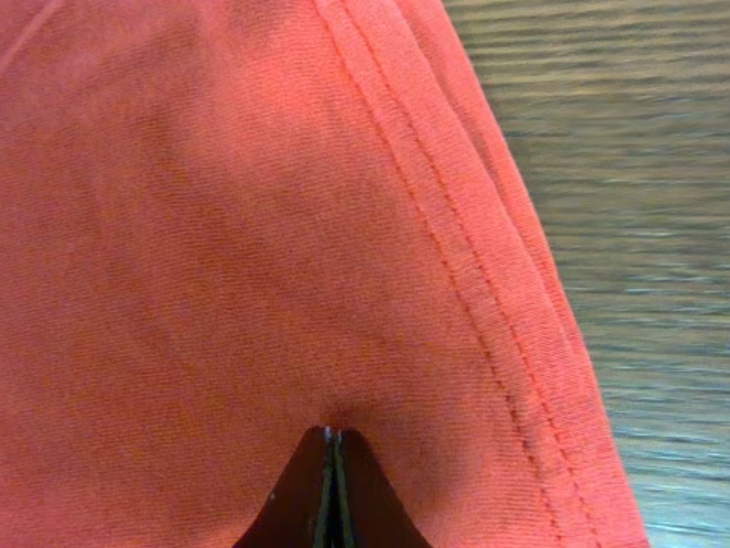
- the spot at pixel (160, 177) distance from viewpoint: 0.11 m.
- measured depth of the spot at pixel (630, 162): 0.10 m.
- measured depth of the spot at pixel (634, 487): 0.10 m.
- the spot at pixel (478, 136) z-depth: 0.10 m.
